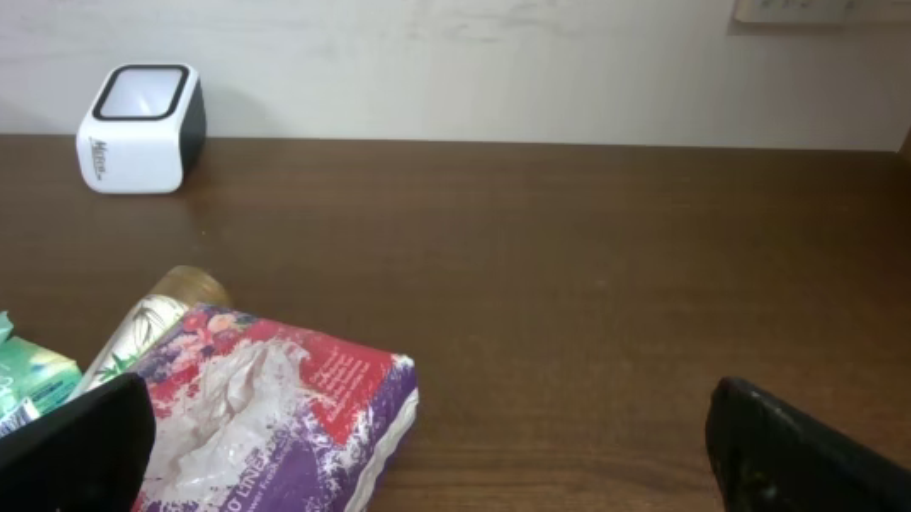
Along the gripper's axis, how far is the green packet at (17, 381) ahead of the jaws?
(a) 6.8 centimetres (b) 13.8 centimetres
b
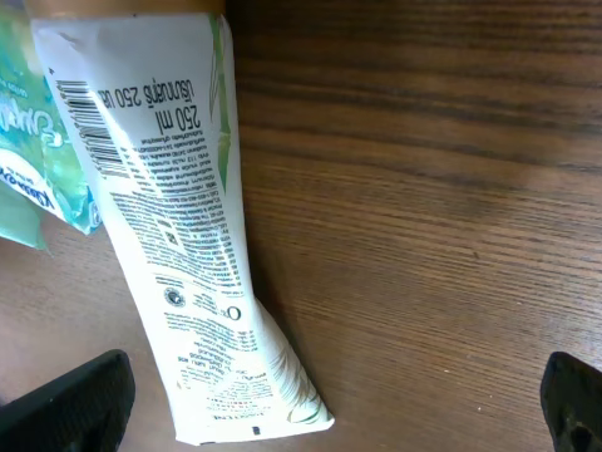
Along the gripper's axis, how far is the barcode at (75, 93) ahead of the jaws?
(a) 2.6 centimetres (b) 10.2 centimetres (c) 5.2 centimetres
a
